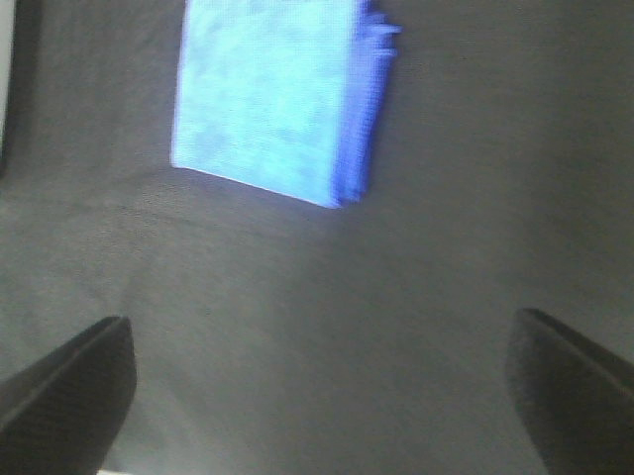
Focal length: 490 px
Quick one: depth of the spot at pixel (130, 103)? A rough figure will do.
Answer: 48 cm
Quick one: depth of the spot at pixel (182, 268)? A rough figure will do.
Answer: 46 cm
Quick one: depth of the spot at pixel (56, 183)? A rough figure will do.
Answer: 52 cm
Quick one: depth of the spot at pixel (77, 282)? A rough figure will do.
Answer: 51 cm
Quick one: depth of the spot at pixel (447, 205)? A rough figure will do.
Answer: 36 cm
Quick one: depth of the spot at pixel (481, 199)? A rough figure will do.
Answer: 35 cm
